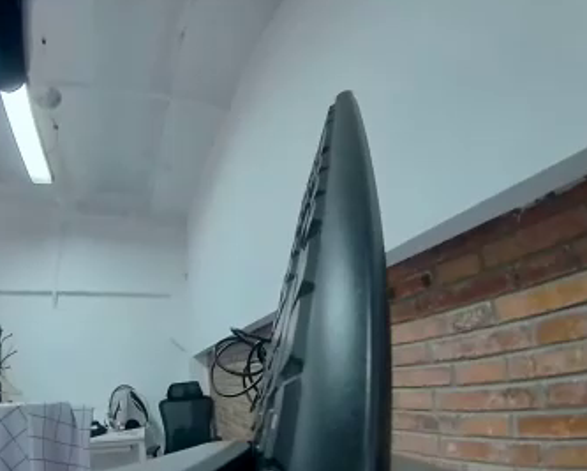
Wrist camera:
between point (233, 230) and point (71, 246) which is further from camera
Point (71, 246)
between point (429, 103) and point (113, 304) which is further from camera
Point (113, 304)
between point (423, 200) and point (106, 196) which is further from camera
Point (106, 196)
Roughly how far is point (429, 103) from point (113, 304) in the actual scene, in centimeters?
314 cm
How far away does point (483, 406) sit from the point where this was shot, in centimeters?
42 cm
Could you tell me how far apart point (483, 406) and point (106, 196) really are, in centimeters?
356 cm
Determine the distance from point (233, 230) to point (71, 246). (in centimeters)
246 cm
